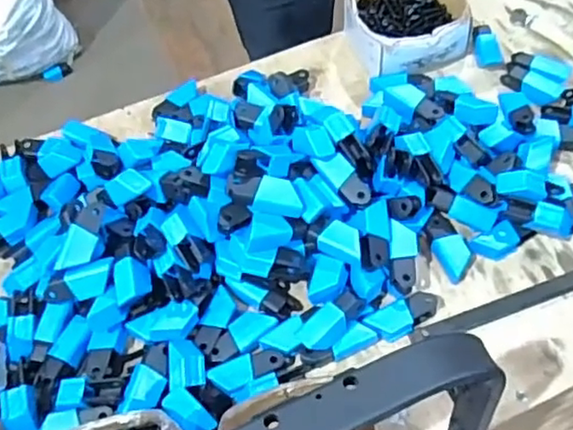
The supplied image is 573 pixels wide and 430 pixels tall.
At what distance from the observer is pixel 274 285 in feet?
2.333

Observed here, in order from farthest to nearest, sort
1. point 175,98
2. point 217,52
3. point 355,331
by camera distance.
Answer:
point 217,52 → point 175,98 → point 355,331

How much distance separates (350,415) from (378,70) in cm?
63.8

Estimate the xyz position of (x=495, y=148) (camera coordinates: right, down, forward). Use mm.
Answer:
(266, -84, 782)

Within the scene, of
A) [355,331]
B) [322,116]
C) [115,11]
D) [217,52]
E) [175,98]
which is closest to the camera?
[355,331]

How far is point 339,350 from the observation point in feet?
2.246

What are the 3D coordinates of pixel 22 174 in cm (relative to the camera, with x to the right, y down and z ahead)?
(-35.4, -5.5, 84.7)

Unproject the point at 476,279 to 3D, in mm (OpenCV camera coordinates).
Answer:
(226, 77, 740)

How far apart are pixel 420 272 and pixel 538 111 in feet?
0.982

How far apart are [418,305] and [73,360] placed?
0.393 m

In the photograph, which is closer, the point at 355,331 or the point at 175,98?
the point at 355,331

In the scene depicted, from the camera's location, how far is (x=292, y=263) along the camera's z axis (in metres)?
0.697

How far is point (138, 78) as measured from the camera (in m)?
2.170

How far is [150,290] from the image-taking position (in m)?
0.710

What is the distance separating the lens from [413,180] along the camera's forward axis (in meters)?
0.742

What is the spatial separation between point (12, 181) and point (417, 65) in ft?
1.926

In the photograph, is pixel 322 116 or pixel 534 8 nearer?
pixel 322 116

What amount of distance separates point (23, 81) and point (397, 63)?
155.6 cm

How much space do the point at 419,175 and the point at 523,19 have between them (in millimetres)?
419

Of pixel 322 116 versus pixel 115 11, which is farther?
pixel 115 11

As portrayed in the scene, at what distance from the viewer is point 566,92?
0.872 metres

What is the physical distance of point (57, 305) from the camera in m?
0.723

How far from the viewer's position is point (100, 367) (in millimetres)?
702
